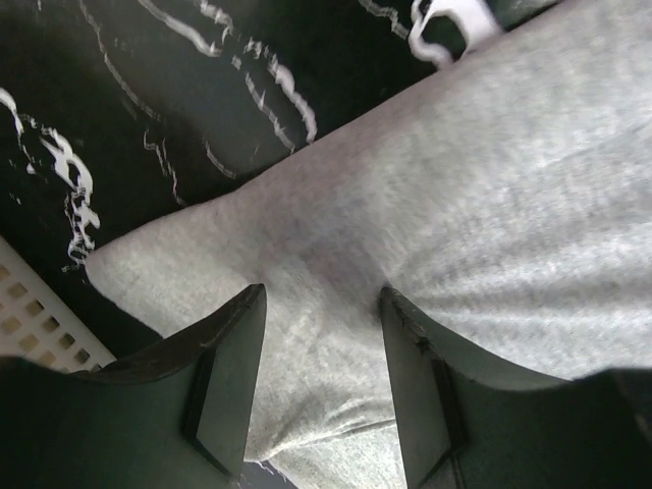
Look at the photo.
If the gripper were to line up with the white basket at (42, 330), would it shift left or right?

Left

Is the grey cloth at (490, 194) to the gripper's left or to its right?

Right

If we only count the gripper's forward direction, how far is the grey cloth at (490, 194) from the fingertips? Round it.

0.01 m

